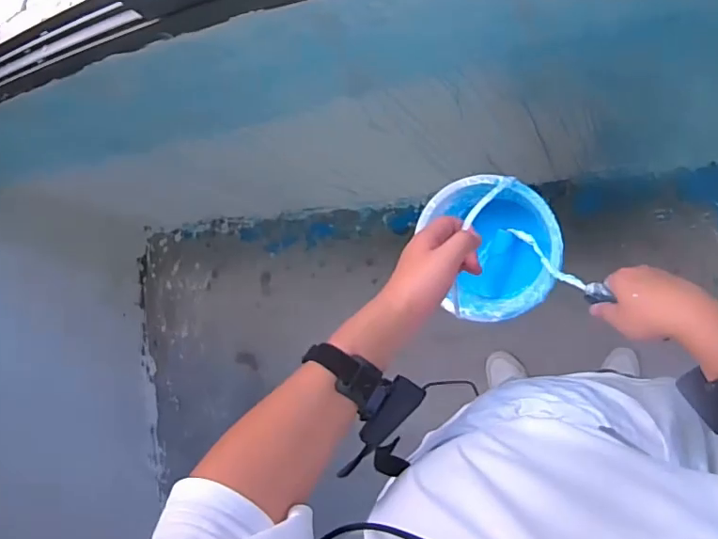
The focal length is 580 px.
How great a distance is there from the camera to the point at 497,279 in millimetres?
747

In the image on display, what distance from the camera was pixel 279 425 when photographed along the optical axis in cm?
43.4

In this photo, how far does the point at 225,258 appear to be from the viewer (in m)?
1.859

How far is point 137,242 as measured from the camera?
1.881 m

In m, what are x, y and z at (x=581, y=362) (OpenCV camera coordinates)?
(0.550, 0.253, 1.396)

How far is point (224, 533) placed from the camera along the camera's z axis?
0.366 metres

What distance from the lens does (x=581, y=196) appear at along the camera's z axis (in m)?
1.433

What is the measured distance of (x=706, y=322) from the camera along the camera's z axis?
1.428 ft

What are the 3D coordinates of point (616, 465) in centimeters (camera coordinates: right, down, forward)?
(16.9, 14.5, 36.3)

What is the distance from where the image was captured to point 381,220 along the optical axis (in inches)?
65.05

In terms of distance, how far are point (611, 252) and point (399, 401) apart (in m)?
1.069

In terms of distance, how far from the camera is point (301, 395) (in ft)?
1.488

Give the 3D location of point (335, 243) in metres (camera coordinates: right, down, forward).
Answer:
(-0.069, -0.076, 1.729)

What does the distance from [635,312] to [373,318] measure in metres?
0.239
